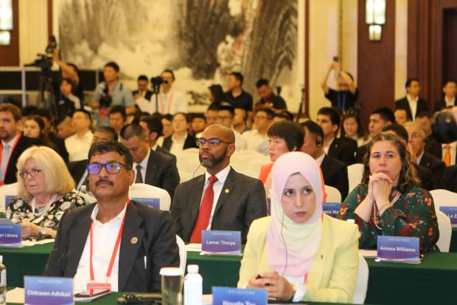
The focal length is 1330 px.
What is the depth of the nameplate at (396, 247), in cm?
670.7
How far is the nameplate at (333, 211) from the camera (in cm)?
823.4
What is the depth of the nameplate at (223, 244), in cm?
712.7
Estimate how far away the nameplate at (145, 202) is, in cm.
871.7
